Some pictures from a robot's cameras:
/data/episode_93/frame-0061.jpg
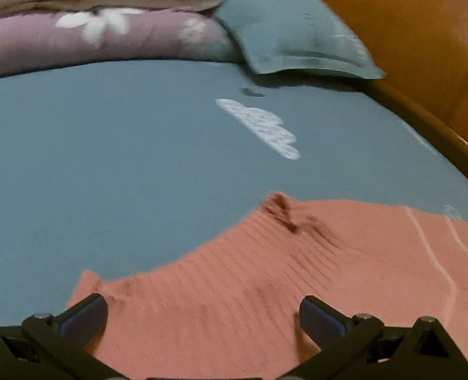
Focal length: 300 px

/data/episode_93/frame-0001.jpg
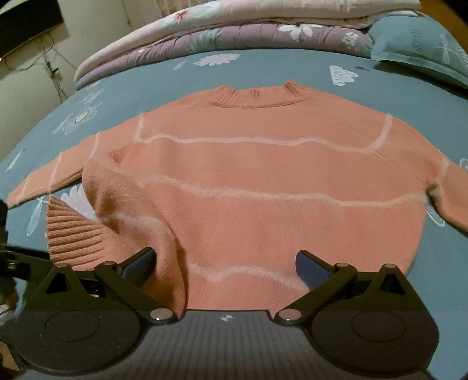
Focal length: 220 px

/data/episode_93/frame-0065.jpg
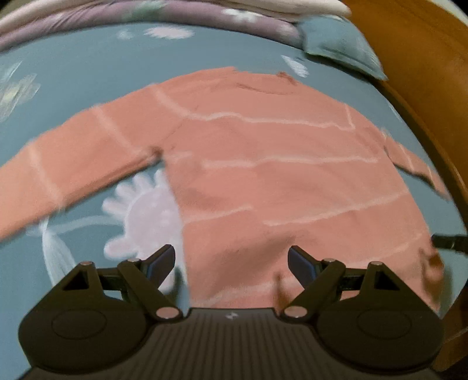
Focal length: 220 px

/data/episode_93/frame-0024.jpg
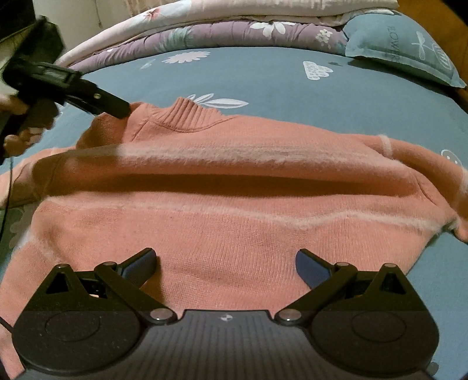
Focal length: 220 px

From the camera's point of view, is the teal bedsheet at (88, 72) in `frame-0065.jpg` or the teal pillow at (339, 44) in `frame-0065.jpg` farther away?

The teal pillow

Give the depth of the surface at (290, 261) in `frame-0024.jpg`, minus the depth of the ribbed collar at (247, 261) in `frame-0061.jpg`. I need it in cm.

-3.1cm

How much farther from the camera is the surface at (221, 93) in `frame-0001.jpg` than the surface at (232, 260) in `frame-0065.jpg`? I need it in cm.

16.8cm

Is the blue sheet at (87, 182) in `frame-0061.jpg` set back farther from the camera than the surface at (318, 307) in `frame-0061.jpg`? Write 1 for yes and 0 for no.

1

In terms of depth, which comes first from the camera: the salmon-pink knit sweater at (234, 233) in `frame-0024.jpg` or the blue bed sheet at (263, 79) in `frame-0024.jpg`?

The salmon-pink knit sweater

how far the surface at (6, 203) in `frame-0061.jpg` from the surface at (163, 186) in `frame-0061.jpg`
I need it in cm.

Approx. 12.3cm

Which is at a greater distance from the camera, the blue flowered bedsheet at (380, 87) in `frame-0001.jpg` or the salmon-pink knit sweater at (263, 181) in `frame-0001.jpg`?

The blue flowered bedsheet

